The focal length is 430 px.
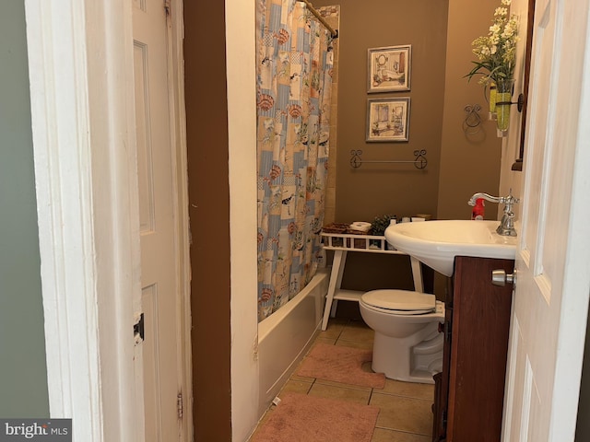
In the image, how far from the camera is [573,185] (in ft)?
1.71

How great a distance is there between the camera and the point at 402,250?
1396mm

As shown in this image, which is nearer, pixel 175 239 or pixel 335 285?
pixel 175 239

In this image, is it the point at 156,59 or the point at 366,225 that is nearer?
the point at 156,59

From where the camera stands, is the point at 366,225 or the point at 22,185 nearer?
the point at 22,185

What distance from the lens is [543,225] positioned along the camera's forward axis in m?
0.75

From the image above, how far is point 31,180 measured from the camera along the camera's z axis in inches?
25.8

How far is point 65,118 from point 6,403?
0.48 meters

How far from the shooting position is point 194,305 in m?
1.66

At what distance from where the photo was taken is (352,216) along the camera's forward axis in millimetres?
3266

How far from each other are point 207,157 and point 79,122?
945 mm

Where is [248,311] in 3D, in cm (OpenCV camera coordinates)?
(-20, 39, 183)

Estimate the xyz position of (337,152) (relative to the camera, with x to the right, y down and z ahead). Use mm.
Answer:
(323, -518, 3229)

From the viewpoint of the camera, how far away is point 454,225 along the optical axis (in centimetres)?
175

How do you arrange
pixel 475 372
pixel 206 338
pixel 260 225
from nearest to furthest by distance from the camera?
pixel 475 372 → pixel 206 338 → pixel 260 225

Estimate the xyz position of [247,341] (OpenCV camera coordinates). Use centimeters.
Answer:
(-20, 51, 183)

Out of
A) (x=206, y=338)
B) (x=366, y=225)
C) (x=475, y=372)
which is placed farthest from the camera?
(x=366, y=225)

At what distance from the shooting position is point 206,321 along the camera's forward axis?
1.66 metres

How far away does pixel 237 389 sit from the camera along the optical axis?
1.74m

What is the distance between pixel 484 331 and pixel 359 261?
77.5 inches

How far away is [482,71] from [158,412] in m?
2.49

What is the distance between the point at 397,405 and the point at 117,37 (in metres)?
2.09

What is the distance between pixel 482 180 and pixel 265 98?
146 centimetres
